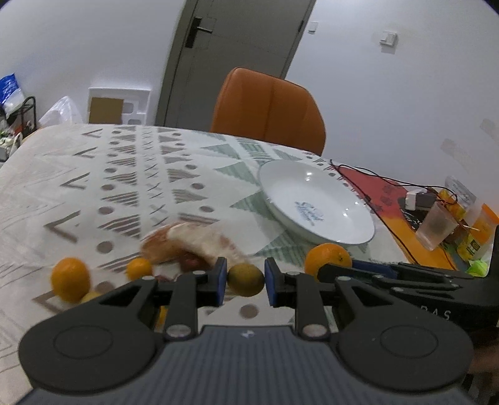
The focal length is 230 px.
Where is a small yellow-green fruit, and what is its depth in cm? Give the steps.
Position in the image: (245, 279)
Endpoints: (245, 263), (245, 297)
Size in the image = 297 - 263 = 34 px
True size ≈ 2.0 cm
Distance = focal length × true size / size in the image = 230 × 2.0 / 34 = 13.5 cm
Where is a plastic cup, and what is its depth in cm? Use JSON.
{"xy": [435, 226], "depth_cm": 41.6}
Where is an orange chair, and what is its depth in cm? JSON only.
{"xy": [268, 109], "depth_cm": 77.4}
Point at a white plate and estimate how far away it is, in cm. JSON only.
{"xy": [317, 202], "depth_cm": 39.2}
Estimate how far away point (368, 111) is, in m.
0.97
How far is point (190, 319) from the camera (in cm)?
6.6
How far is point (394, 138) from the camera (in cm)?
85.2
